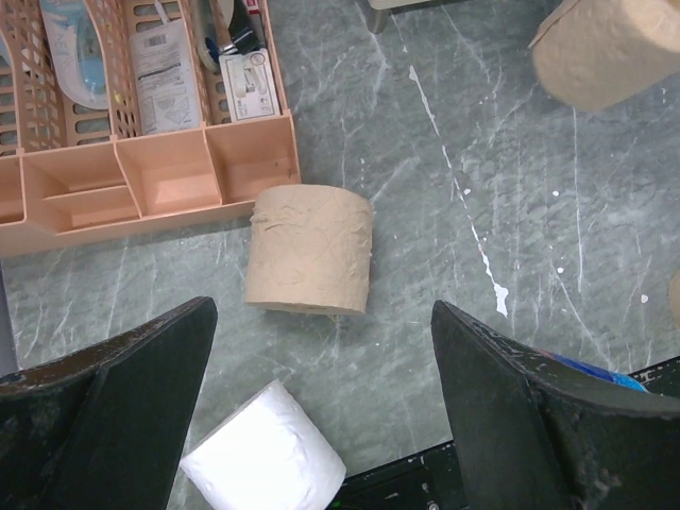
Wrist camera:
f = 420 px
Operator: Holding the plain white roll located at x=266, y=459 still, which way must the gripper be shifted, left or right as the camera sees it, to end up at the plain white roll located at x=266, y=459?
Robot: left
Operator: In the camera image, with column numbers increasing rightward, does the plain white roll located at x=266, y=459 have a larger or smaller column number than the gripper?
Robot: smaller
